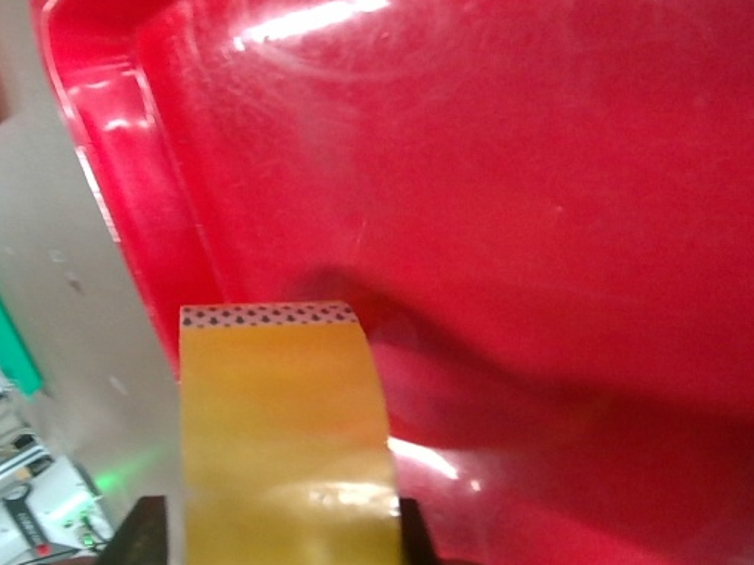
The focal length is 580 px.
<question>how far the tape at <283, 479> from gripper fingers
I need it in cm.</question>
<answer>3.8</answer>
